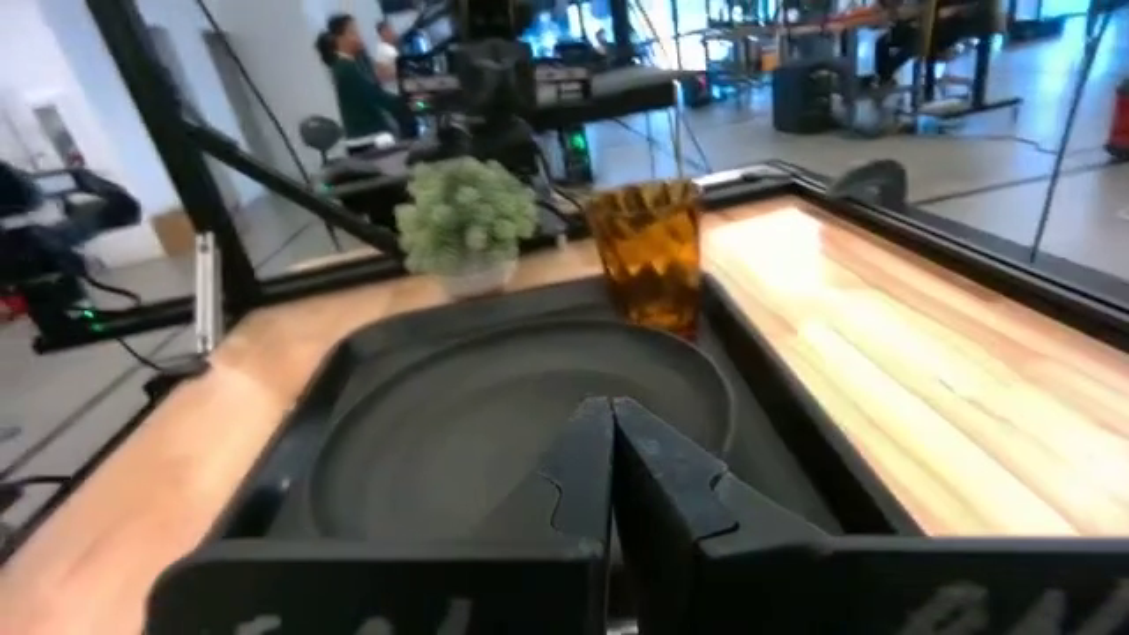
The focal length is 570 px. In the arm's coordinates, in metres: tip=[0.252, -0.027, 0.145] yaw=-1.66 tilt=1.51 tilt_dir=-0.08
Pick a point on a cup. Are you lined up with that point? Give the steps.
Cup: pixel (644, 217)
Spot straight below the gripper: below the image
Gap right in the image ≈ 0.043 m
Gap up in the image ≈ 0.326 m
Image right, in the arm's axes = (cos(yaw), sin(yaw)) = (cos(-1.66), sin(-1.66)) = (-0.089, -0.996)
Image up, in the arm's axes = (-sin(yaw), cos(yaw)) = (0.996, -0.089)
Move = gap right · image right + gap up · image up = 0.043 · (-0.089, -0.996) + 0.326 · (0.996, -0.089) = (0.321, -0.072) m
Target = tip + move = (0.252, -0.027) + (0.321, -0.072) = (0.573, -0.099) m
Length of the move = √(0.321² + (-0.072)²) = 0.329 m
Lined up (within 0.02 m)? 0.329 ≥ 0.02, so no
